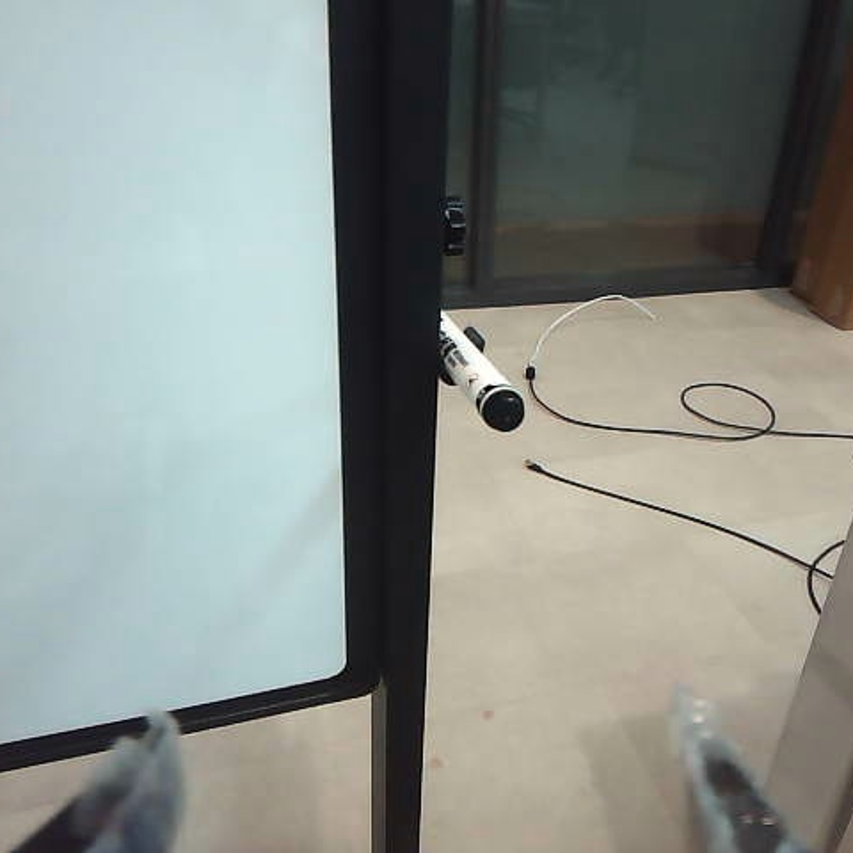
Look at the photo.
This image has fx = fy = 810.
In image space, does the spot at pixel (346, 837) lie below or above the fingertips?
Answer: below
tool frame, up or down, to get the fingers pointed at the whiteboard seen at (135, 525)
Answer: down
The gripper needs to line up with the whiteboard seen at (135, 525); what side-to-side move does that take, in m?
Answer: left 0.138 metres
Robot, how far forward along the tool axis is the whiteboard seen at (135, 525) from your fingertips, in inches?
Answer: around 7.2 inches
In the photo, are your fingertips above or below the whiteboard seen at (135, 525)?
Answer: below
